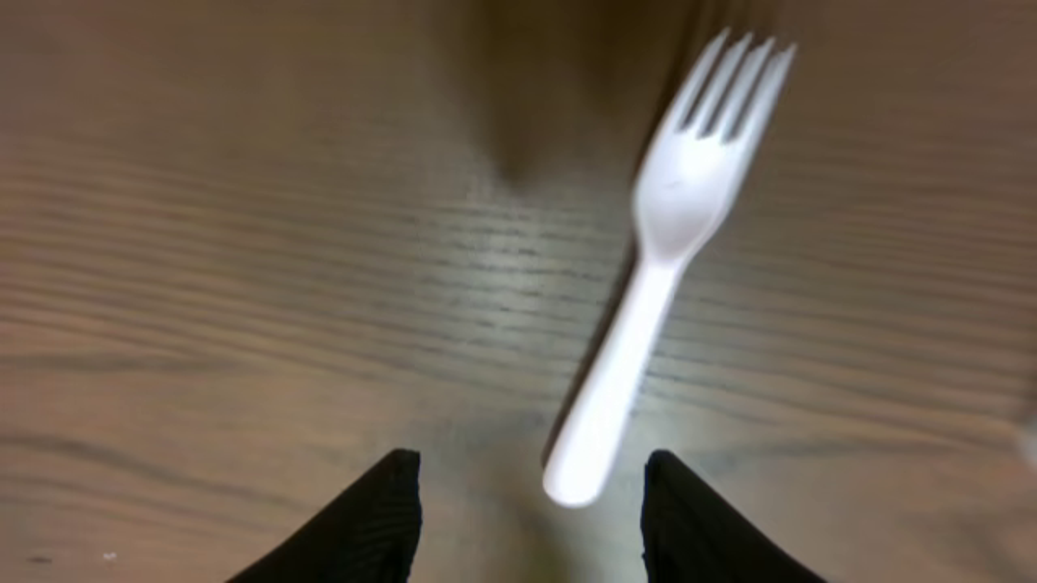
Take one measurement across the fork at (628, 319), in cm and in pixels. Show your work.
Physical size ≈ 16.2 cm
Endpoints: (552, 498), (750, 36)
Apparent size = √((750 − 552)² + (498 − 36)²) = 503 px
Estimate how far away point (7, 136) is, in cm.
16.1
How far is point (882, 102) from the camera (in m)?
0.133
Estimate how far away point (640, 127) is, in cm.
14.1
